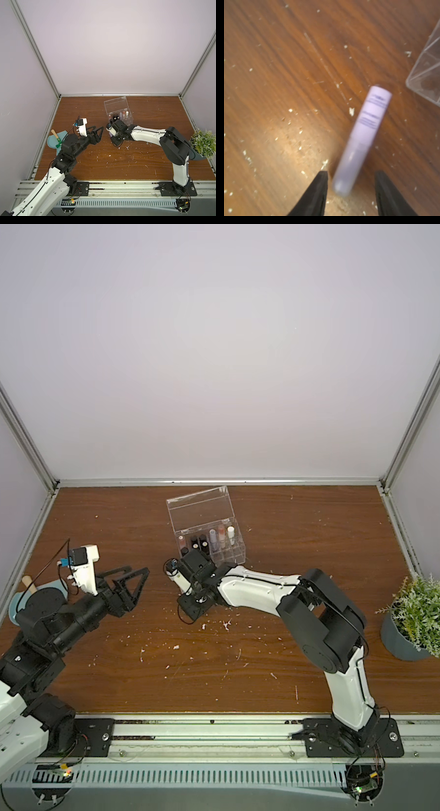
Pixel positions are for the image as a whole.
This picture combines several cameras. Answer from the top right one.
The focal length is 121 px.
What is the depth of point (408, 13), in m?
0.115
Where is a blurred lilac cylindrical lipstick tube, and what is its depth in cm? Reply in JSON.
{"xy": [369, 127], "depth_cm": 10.3}
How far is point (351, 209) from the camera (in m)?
0.110
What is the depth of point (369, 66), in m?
0.115
